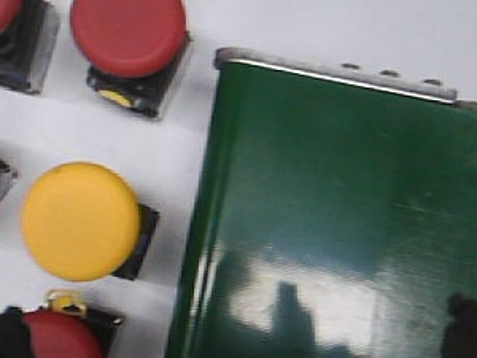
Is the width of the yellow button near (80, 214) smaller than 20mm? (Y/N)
N
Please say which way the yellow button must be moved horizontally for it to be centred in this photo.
right
